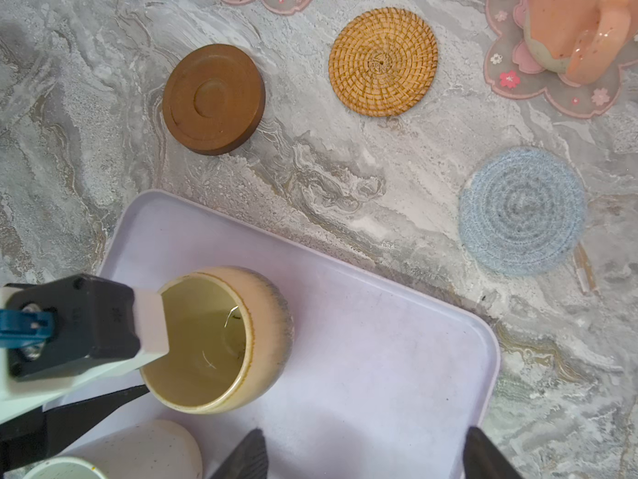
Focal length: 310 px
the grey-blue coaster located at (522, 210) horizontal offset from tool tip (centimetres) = 14.1 right
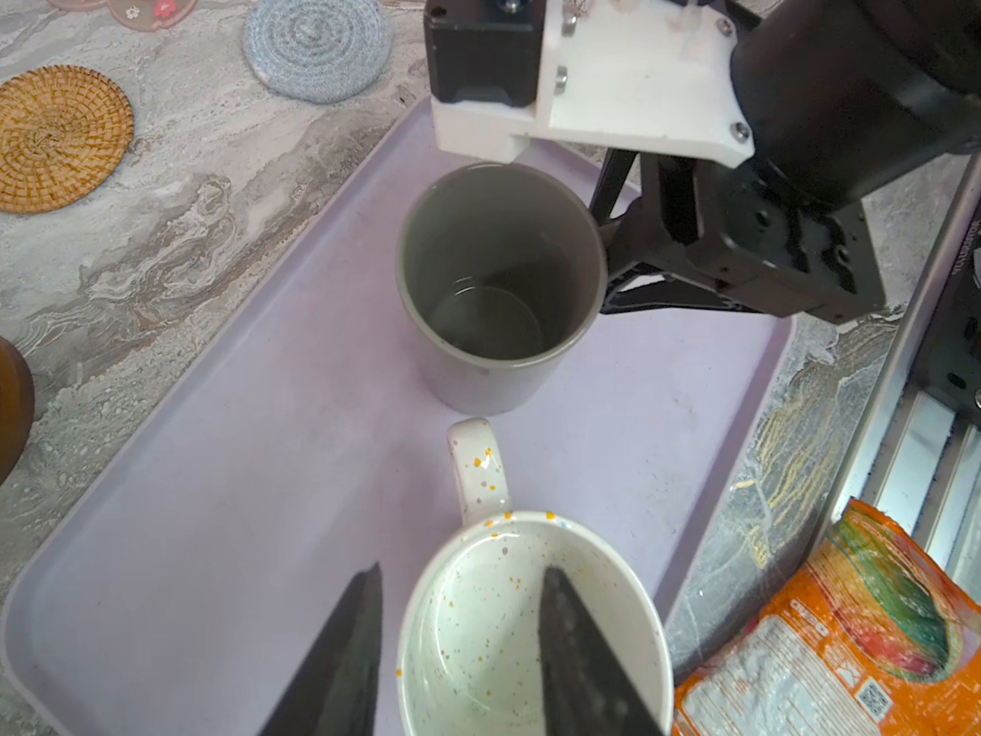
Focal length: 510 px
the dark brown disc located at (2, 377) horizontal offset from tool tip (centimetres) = 25.0 left
